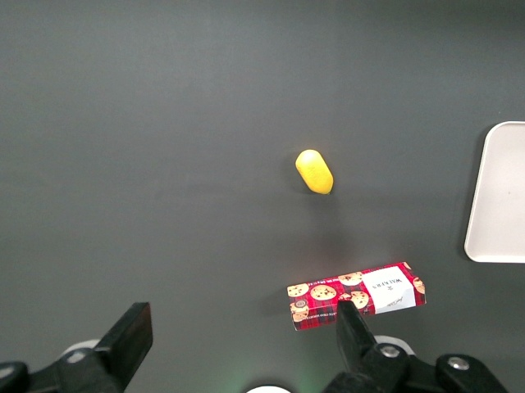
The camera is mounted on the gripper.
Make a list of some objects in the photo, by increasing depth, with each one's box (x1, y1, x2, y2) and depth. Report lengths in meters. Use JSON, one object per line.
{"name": "yellow mango", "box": [295, 149, 334, 194], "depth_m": 0.522}
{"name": "red cookie box", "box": [287, 262, 426, 330], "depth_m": 0.552}
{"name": "white plastic tray", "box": [464, 122, 525, 263], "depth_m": 0.598}

